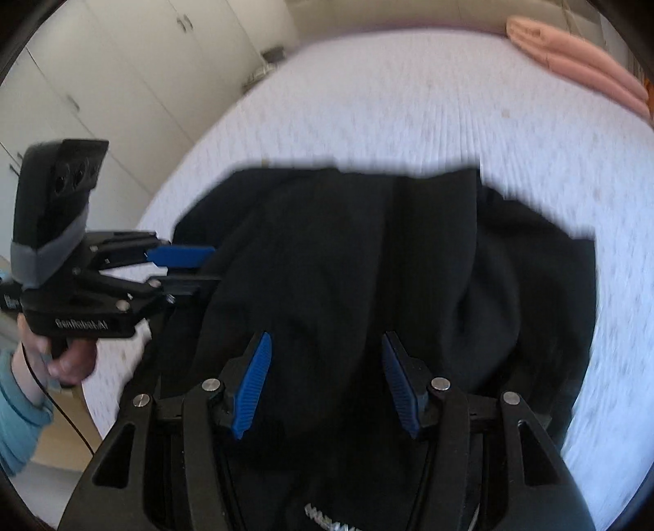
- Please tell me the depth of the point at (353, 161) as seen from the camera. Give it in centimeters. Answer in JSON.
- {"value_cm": 38.2}
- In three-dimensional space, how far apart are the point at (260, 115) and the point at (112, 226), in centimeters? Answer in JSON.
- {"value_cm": 100.8}
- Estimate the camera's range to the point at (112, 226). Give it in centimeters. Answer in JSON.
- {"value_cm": 95.5}
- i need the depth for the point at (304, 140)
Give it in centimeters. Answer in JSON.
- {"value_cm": 46.7}
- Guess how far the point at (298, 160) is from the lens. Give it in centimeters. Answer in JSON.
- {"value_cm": 43.5}
